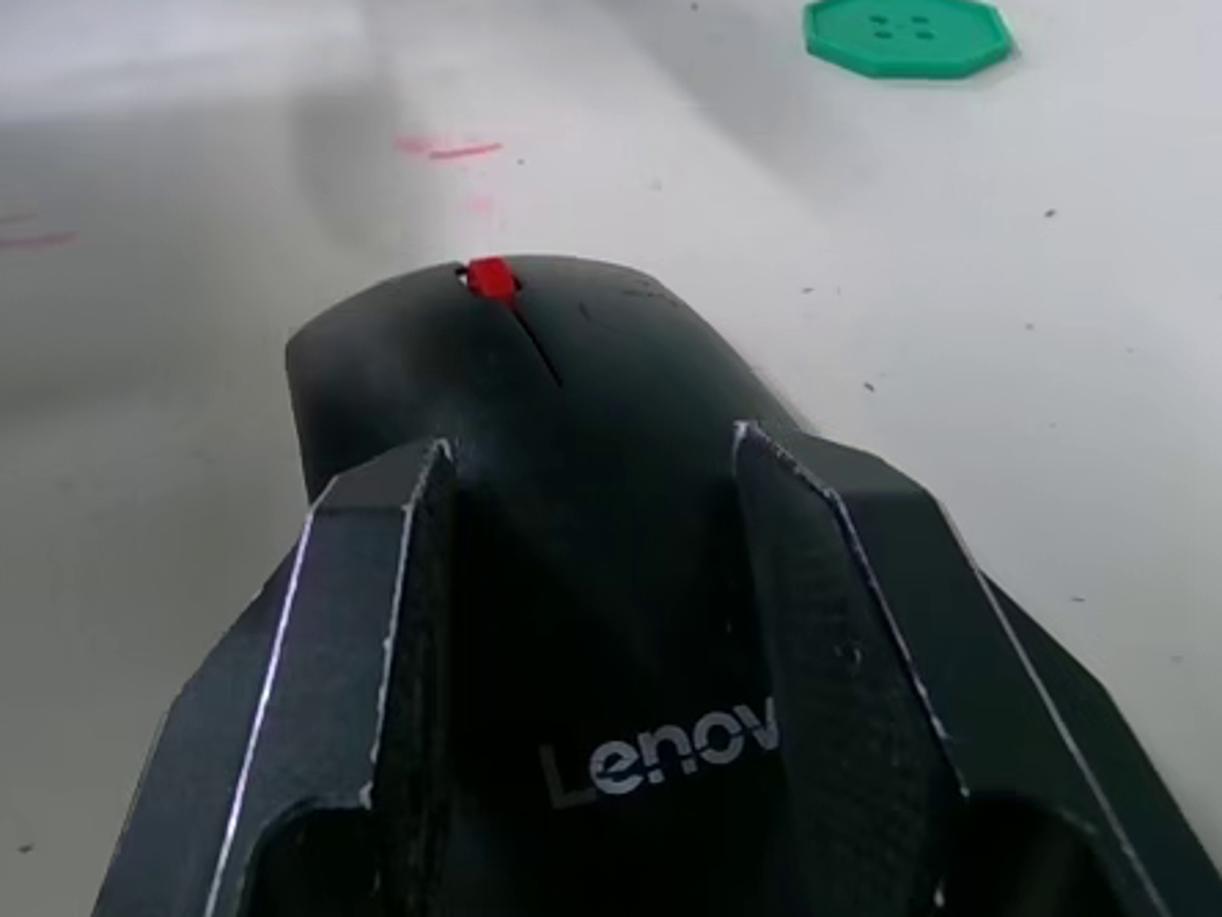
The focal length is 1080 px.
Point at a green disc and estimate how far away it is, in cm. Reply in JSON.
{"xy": [877, 31], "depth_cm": 23.0}
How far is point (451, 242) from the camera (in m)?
0.18
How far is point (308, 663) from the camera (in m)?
0.06
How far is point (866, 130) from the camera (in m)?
0.20
